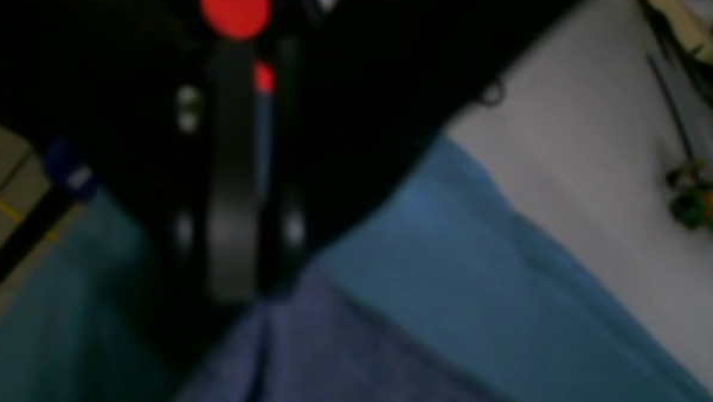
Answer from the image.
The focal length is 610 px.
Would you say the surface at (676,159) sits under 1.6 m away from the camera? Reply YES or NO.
YES.
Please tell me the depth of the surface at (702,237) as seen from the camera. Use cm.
62.4 cm.
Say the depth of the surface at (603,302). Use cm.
39.0 cm.
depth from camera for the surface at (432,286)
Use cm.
28.1 cm.
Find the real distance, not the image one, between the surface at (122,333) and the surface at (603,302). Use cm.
31.2 cm.
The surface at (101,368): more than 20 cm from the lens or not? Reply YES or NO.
NO.
